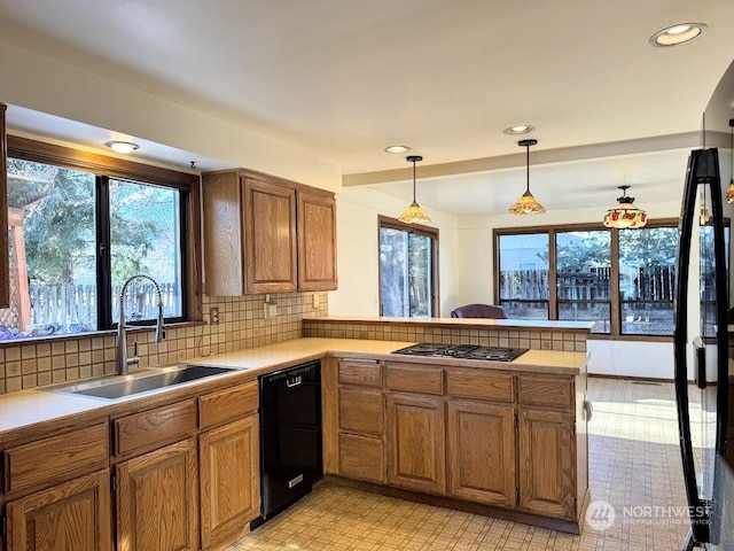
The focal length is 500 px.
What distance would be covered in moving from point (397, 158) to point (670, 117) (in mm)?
1810

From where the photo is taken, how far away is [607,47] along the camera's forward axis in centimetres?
200

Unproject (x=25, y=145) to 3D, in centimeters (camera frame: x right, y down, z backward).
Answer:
(-155, -59, -226)

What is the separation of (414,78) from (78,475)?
2.15 metres

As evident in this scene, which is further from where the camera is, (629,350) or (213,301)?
(629,350)

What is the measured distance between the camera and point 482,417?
2779 mm

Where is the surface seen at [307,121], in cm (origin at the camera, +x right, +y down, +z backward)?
(-35, -90, -291)

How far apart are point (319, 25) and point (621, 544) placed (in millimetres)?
2805

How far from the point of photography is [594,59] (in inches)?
82.8

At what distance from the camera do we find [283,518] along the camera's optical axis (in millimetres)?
2861

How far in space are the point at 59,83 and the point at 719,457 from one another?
8.28 feet

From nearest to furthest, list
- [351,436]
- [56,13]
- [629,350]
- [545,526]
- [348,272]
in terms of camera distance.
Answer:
[56,13]
[545,526]
[351,436]
[348,272]
[629,350]

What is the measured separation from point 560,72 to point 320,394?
89.4 inches

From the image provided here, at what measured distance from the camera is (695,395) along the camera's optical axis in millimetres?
1289

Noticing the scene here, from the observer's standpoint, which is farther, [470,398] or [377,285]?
[377,285]

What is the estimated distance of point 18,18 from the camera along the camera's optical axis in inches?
67.4

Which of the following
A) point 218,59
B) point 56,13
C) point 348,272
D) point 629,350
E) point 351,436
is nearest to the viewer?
point 56,13

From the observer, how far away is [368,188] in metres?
4.82

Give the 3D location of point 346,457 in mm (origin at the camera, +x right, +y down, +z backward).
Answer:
(-131, 1182, -3225)

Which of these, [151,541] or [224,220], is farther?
[224,220]

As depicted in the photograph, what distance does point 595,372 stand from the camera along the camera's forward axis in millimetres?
6691

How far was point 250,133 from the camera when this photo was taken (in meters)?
3.11

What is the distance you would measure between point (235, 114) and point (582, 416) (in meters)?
2.55
